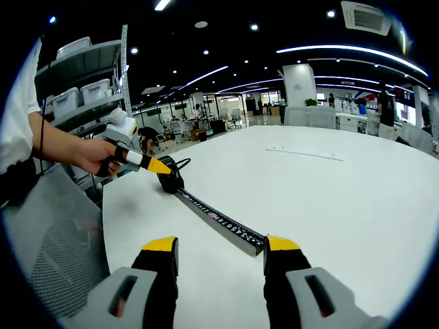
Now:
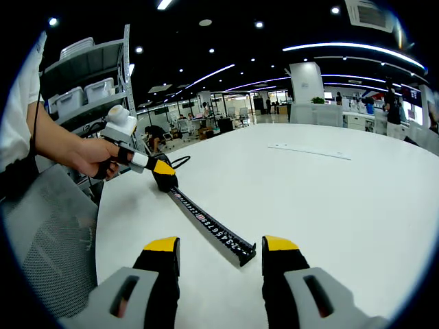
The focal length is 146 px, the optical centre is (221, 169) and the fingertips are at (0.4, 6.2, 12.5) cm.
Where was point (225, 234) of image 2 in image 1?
[239, 229]
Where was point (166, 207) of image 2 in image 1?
[174, 207]
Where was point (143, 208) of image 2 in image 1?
[150, 209]
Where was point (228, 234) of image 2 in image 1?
[241, 228]
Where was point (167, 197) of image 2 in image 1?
[173, 197]
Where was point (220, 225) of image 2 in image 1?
[233, 221]
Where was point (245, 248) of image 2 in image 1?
[259, 239]
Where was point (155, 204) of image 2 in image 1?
[162, 204]
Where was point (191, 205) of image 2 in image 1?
[201, 204]
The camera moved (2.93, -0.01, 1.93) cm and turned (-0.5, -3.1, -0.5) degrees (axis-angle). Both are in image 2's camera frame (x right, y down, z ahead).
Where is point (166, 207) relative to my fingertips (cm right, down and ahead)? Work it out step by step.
Same point in image 1: (174, 207)
Lens distortion: too large to triangulate
Estimated depth ~ 26.7 cm
Right of the camera ~ -11.0 cm
Down from the camera ~ 7.5 cm
Offset = (right, down, depth) - fingertips = (-11.0, 7.5, 26.7) - (0.4, 6.2, 12.5) = (-11.4, 1.3, 14.2) cm
If I closed now, would that point be between the fingertips? no
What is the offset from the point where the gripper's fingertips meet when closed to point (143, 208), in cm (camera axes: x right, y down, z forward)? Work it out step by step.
Same point in image 1: (150, 209)
Lens distortion: too large to triangulate
Estimated depth ~ 27.3 cm
Right of the camera ~ -17.0 cm
Down from the camera ~ 8.4 cm
Offset = (right, down, depth) - fingertips = (-17.0, 8.4, 27.3) - (0.4, 6.2, 12.5) = (-17.4, 2.2, 14.8) cm
If I closed now, would that point be between the fingertips? no
